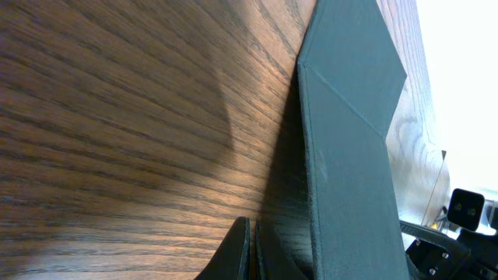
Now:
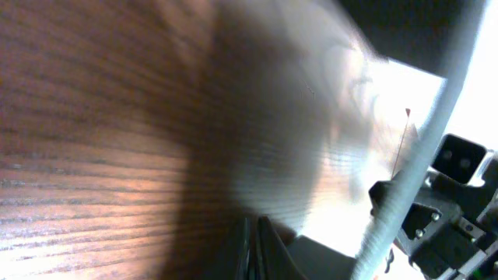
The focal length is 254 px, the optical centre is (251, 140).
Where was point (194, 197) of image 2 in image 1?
[264, 217]
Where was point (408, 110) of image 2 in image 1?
[444, 151]
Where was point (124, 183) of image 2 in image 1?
[218, 196]
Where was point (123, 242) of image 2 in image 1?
[206, 251]
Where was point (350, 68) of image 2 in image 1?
[399, 108]
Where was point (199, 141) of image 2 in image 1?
[277, 165]
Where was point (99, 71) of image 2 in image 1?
[222, 97]
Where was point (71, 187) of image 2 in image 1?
[184, 194]
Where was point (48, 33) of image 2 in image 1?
[198, 63]
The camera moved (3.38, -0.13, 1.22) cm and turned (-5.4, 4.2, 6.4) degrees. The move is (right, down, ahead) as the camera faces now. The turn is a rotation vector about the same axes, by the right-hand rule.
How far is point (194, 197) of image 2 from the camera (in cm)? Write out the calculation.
In image 1: (264, 217)
Lens distortion: small
Without the rotation = (264, 217) rotated by (5.4, -4.2, -6.4) degrees = (252, 191)
Shift in x = 252 - 194 = 58 px
Pixels from centre = 252 - 251 = 1 px
Depth = (focal length * move right - pixels from centre * move ahead) / shift = (254 * 3.38 - 1 * 1.22) / 58 = (858.52 - 1.22) / 58 = 857.3 / 58 = 14.8 cm
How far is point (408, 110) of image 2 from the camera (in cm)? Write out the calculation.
In image 1: (444, 151)
Lens distortion: small
Without the rotation = (444, 151) rotated by (5.4, -4.2, -6.4) degrees = (416, 108)
Shift in x = 416 - 408 = 8 px, too small to triangulate
Estimated depth ~ 81.1 cm
